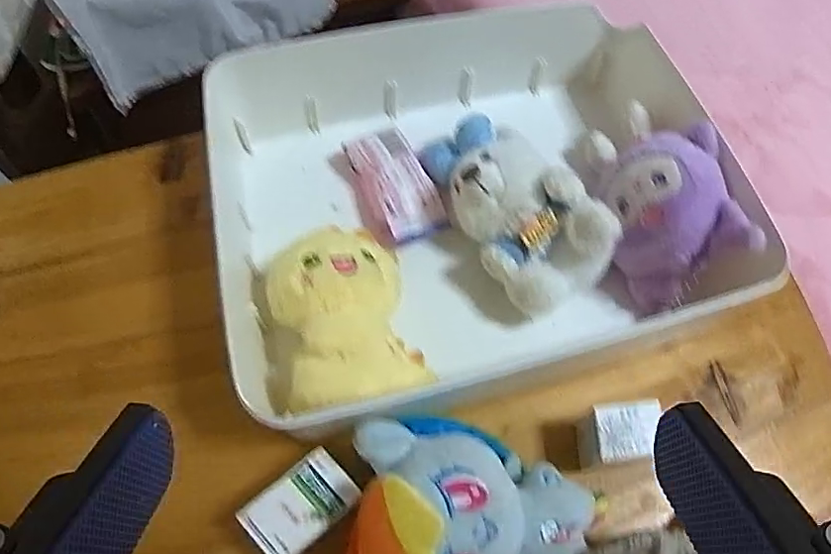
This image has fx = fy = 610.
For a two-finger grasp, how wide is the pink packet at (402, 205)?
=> 4.8 cm
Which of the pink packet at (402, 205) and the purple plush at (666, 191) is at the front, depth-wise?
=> The purple plush
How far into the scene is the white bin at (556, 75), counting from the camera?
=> 46.8 cm
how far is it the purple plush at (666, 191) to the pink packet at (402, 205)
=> 16.6 cm
